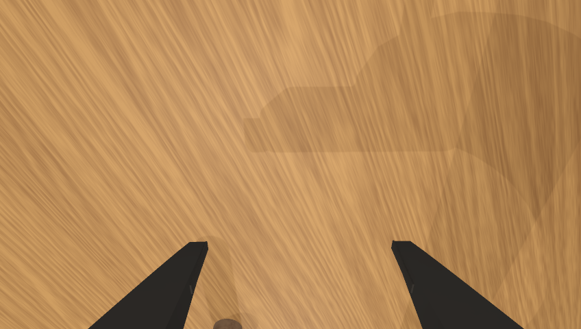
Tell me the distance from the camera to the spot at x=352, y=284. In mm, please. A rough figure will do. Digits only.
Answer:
267
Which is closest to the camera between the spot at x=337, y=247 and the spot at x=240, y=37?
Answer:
spot at x=240, y=37
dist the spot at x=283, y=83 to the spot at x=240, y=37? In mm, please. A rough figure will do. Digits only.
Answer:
36
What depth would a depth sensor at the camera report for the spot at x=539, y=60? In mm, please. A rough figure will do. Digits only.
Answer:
187
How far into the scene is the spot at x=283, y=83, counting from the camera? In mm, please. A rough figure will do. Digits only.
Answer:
192
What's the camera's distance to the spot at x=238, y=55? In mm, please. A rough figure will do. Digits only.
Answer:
184
